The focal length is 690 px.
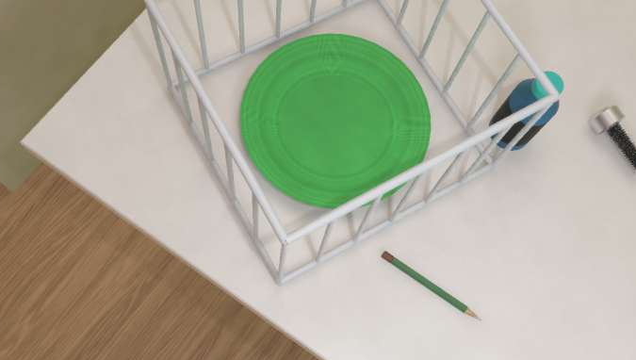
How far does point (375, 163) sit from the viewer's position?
31.41 inches

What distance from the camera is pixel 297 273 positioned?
744 millimetres

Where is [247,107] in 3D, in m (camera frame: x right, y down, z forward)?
(-0.082, -0.083, 0.793)

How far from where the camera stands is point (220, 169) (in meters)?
0.777

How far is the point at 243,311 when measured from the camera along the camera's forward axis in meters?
1.491

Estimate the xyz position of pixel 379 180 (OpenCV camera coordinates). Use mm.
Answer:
(70, 1, 783)

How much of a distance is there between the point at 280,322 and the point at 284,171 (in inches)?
6.64

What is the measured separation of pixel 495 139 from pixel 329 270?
0.230 m

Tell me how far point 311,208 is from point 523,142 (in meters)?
0.261

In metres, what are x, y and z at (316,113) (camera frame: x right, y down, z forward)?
(-0.002, -0.079, 0.815)

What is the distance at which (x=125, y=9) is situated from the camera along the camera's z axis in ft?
4.902

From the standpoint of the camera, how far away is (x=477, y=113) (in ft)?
2.554

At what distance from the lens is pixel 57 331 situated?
4.748ft

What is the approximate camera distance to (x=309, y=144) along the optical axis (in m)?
0.801

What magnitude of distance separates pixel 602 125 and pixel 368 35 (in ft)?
0.992

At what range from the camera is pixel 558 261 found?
78.2cm

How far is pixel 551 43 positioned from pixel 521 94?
18.0cm
